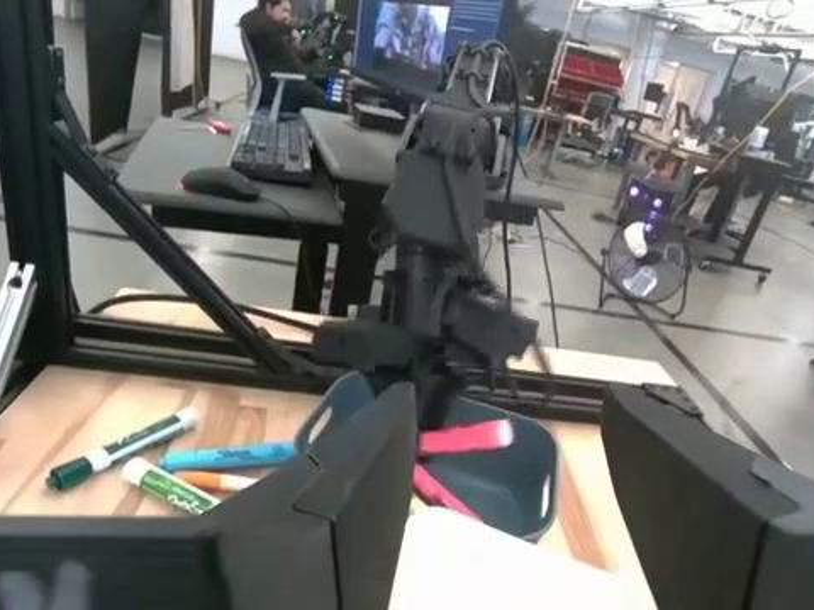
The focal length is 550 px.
How far forward until the jaws are level with the pink marker seen at (480,438)? [m]
Answer:
0.253 metres
How far forward until the jaws are level with the orange marker seen at (212,482)? [m]
Answer:
0.273 metres
How far forward until the jaws are level with the teal bin seen at (502,482)? [m]
Answer:
0.321 metres
Where does the orange marker seen at (212,482) sit laterally compared with the fingertips? [m]
Answer:
Left 0.214 metres
Does the hand have to go higher or lower in its camera image to point at the teal bin seen at (502,482)?
Answer:
Down
